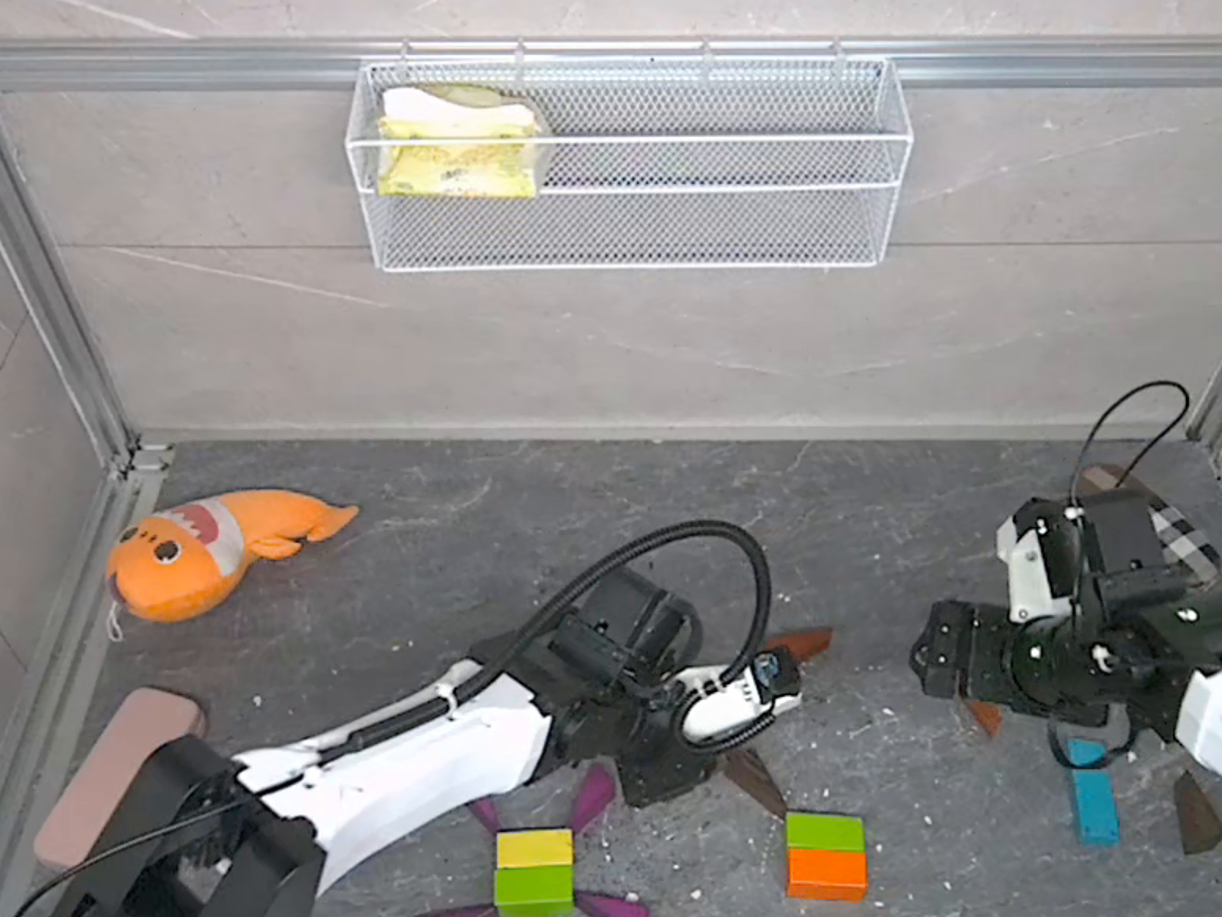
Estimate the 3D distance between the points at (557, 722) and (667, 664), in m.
0.129
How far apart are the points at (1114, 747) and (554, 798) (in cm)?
45.7
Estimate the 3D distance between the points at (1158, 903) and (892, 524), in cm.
42.0
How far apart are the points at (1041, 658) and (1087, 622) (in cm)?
4.2
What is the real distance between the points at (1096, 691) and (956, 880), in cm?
33.2
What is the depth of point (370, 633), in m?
1.074
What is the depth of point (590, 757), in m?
0.690
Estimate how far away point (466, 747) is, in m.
0.582
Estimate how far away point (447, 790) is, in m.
0.584
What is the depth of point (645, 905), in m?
0.899
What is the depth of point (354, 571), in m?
1.125
